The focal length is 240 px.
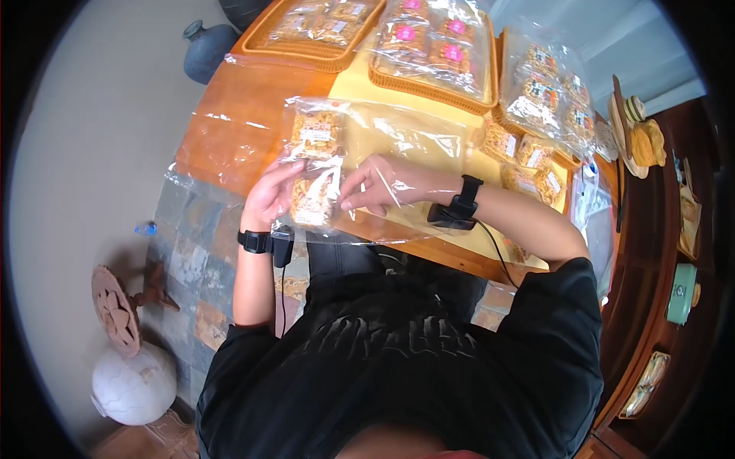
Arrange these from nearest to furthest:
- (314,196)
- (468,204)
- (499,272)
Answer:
1. (468,204)
2. (314,196)
3. (499,272)

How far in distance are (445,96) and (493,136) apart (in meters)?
0.12

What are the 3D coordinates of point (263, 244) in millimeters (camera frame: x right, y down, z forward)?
(-175, 29, 360)

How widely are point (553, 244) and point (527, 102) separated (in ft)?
0.78

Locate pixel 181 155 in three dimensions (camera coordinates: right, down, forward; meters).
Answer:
(-0.404, -0.154, 0.370)

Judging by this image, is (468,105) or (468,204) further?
(468,105)

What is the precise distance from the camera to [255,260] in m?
0.36

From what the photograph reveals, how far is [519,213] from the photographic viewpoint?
0.874 feet

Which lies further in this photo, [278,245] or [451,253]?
[451,253]

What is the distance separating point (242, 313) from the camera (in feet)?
1.20

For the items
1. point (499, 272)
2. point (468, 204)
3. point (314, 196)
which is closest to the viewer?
point (468, 204)

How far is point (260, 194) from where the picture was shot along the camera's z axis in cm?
32.0

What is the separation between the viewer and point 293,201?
339 mm

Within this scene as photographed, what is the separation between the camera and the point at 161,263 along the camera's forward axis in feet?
3.34

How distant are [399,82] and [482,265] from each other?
0.36 metres

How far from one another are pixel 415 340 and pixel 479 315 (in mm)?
1054

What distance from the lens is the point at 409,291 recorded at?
0.48 metres

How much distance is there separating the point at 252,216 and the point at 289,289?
2.759ft

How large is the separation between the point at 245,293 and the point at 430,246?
13.20 inches

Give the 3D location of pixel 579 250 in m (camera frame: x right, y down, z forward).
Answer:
(0.302, 0.034, 0.237)

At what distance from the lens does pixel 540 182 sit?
0.38 meters

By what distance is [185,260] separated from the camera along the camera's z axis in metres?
1.08
